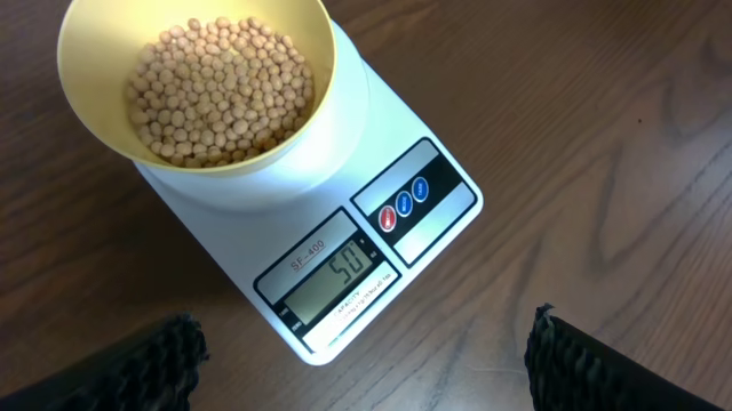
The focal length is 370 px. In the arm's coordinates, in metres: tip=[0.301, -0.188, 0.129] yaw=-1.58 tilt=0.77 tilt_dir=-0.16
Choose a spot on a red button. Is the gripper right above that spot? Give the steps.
Red button: at (387, 215)
Spot straight below the gripper: (334, 328)
Offset right in the picture ≈ 0.029 m
Offset up in the picture ≈ 0.066 m
Picture right, in the arm's axes = (cos(yaw), sin(yaw)) = (cos(-1.58), sin(-1.58)) = (-0.009, -1.000)
Picture up, in the arm's axes = (-sin(yaw), cos(yaw)) = (1.000, -0.009)
Move = offset right * picture right + offset up * picture up = 0.029 * (-0.009, -1.000) + 0.066 * (1.000, -0.009) = (0.066, -0.030) m
Target = tip + move = (0.301, -0.188) + (0.066, -0.030) = (0.367, -0.218) m
Length of the move = sqrt(0.066^2 + (-0.030)^2) = 0.072 m
Lined up (within 0.02 m)? 0.072 >= 0.02, so no
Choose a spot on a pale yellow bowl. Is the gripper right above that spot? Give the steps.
Pale yellow bowl: at (110, 26)
Spot straight below the gripper: (334, 328)
Offset right in the picture ≈ -0.113 m
Offset up in the picture ≈ 0.132 m
Picture right, in the arm's axes = (cos(yaw), sin(yaw)) = (cos(-1.58), sin(-1.58)) = (-0.009, -1.000)
Picture up, in the arm's axes = (-sin(yaw), cos(yaw)) = (1.000, -0.009)
Move = offset right * picture right + offset up * picture up = -0.113 * (-0.009, -1.000) + 0.132 * (1.000, -0.009) = (0.133, 0.112) m
Target = tip + move = (0.301, -0.188) + (0.133, 0.112) = (0.434, -0.076) m
Length of the move = sqrt(0.133^2 + 0.112^2) = 0.174 m
Lined up (within 0.02 m)? 0.174 >= 0.02, so no
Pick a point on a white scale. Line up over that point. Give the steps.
White scale: at (324, 228)
Spot straight below the gripper: (334, 328)
Offset right in the picture ≈ -0.009 m
Offset up in the picture ≈ 0.055 m
Picture right, in the arm's axes = (cos(yaw), sin(yaw)) = (cos(-1.58), sin(-1.58)) = (-0.009, -1.000)
Picture up, in the arm's axes = (-sin(yaw), cos(yaw)) = (1.000, -0.009)
Move = offset right * picture right + offset up * picture up = -0.009 * (-0.009, -1.000) + 0.055 * (1.000, -0.009) = (0.055, 0.009) m
Target = tip + move = (0.301, -0.188) + (0.055, 0.009) = (0.356, -0.179) m
Length of the move = sqrt(0.055^2 + 0.009^2) = 0.056 m
Lined up already (within 0.02 m)? 0.056 >= 0.02, so no
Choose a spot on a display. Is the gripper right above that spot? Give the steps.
Display: at (347, 266)
Spot straight below the gripper: (334, 328)
Offset right in the picture ≈ 0.006 m
Offset up in the picture ≈ 0.034 m
Picture right, in the arm's axes = (cos(yaw), sin(yaw)) = (cos(-1.58), sin(-1.58)) = (-0.009, -1.000)
Picture up, in the arm's axes = (-sin(yaw), cos(yaw)) = (1.000, -0.009)
Move = offset right * picture right + offset up * picture up = 0.006 * (-0.009, -1.000) + 0.034 * (1.000, -0.009) = (0.034, -0.006) m
Target = tip + move = (0.301, -0.188) + (0.034, -0.006) = (0.335, -0.194) m
Length of the move = sqrt(0.034^2 + (-0.006)^2) = 0.035 m
Lined up (within 0.02 m)? 0.035 >= 0.02, so no
